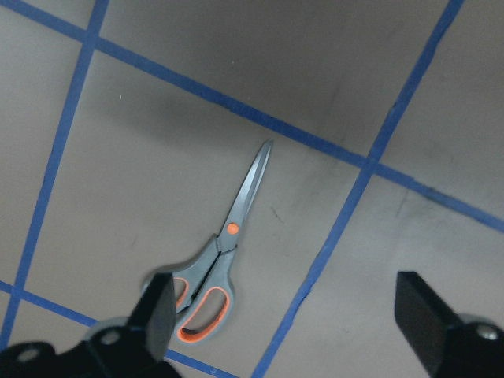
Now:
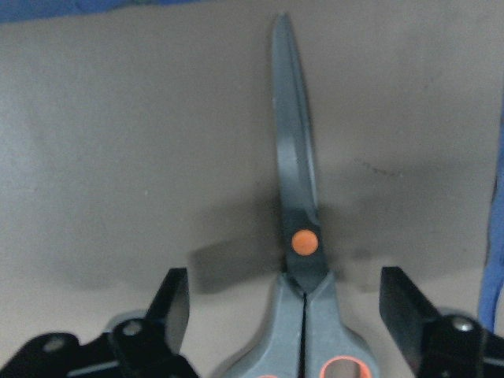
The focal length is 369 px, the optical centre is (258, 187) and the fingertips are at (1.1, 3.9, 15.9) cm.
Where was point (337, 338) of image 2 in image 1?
[223, 278]
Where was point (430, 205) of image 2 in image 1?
[291, 244]
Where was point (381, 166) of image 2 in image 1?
[279, 215]
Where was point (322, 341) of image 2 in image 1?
[216, 276]
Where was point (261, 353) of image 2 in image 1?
[187, 267]
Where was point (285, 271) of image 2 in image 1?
[217, 237]
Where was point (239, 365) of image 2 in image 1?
[173, 269]
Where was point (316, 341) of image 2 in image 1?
[214, 274]
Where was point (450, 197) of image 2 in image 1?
[300, 245]
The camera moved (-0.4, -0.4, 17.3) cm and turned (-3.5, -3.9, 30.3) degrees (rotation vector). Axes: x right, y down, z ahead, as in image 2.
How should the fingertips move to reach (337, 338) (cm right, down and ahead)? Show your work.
Same point in image 1: (223, 278)
Lens distortion: small
Corrected for the turn = (223, 278) rotated by (3.5, 3.9, -30.3) degrees = (292, 254)
Shift in y = 254 - 338 = -84 px
Pixels from centre = 254 - 187 = 67 px
Depth = (focal length * move down - pixels from centre * move ahead) / shift = (369 * (-0.4) - 67 * 17.3) / (-84) = (-147.6 - 1159.1) / (-84) = -1306.7 / (-84) = 15.6 cm
Right of the camera = (x - centre x) * depth / focal length = (337 - 258) * 15.6 / 369 = 3.3 cm
Down from the camera = (y - centre y) * depth / focal length = (338 - 187) * 15.6 / 369 = 6.4 cm
From the fingertips = (right, down, depth) - fingertips = (3.3, 6.4, 15.6) - (1.1, 3.9, 15.9) = (2.2, 2.5, -0.3) cm
Between the fingers? no
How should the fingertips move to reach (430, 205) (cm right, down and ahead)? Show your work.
Same point in image 1: (291, 244)
Lens distortion: small
Corrected for the turn = (291, 244) rotated by (3.5, 3.9, -30.3) degrees = (334, 192)
Shift in x = 334 - 430 = -96 px
Pixels from centre = 334 - 258 = 76 px
Depth = (focal length * move right - pixels from centre * move ahead) / shift = (369 * (-0.4) - 76 * 17.3) / (-96) = (-147.6 - 1314.8) / (-96) = -1462.4 / (-96) = 15.2 cm
Right of the camera = (x - centre x) * depth / focal length = (430 - 258) * 15.2 / 369 = 7.1 cm
Down from the camera = (y - centre y) * depth / focal length = (205 - 187) * 15.2 / 369 = 0.7 cm
From the fingertips = (right, down, depth) - fingertips = (7.1, 0.7, 15.2) - (1.1, 3.9, 15.9) = (6.0, -3.2, -0.7) cm
Between the fingers? no
